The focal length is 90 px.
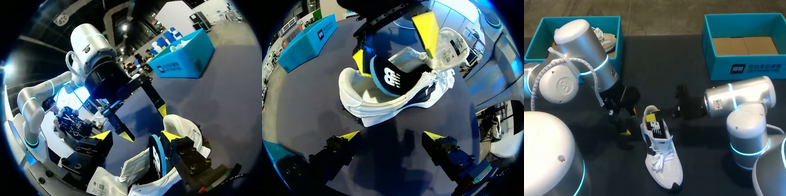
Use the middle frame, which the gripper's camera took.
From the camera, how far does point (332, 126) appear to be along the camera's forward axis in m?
0.165

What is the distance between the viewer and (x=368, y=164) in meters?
0.147

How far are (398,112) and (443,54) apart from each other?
149mm

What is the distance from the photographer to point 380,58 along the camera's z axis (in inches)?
3.88

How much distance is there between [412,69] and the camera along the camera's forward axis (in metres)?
0.151

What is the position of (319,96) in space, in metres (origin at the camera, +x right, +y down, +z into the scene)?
(-0.209, -0.009, 0.185)

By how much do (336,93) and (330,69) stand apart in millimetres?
106

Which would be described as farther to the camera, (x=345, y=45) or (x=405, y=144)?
(x=345, y=45)

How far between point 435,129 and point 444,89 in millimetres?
104

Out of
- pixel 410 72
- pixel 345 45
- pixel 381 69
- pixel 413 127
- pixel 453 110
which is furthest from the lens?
pixel 345 45

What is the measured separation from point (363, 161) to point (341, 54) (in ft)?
1.131

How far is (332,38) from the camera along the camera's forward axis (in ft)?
0.980

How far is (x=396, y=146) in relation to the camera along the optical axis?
6.69 inches

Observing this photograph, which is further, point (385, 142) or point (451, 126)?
point (451, 126)

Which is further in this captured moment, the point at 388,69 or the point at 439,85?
the point at 439,85

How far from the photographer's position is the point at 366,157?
0.153 meters

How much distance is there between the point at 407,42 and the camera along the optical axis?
0.319 meters

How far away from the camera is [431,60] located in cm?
13.4

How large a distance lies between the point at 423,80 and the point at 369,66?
0.240 feet

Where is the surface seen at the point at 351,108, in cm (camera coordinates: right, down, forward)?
(-5.3, 1.1, 10.3)

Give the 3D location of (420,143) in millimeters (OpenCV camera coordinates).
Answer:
(67, 102, 178)

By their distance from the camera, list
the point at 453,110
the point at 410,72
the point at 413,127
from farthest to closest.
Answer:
the point at 453,110 → the point at 413,127 → the point at 410,72

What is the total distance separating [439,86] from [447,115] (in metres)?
0.101
